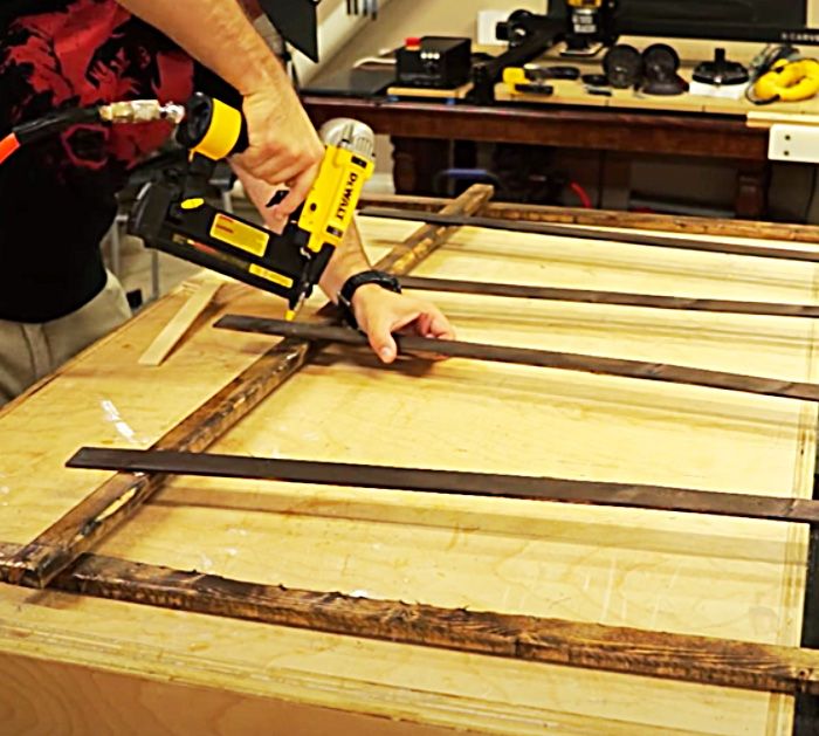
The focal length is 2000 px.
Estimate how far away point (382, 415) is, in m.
2.109
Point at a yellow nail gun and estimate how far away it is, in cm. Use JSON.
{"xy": [238, 236], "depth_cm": 223.0}
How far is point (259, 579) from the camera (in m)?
1.816
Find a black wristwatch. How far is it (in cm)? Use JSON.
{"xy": [360, 282], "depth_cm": 231.2}
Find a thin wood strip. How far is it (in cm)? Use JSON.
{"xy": [179, 324], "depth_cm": 231.5}
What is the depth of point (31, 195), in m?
2.267
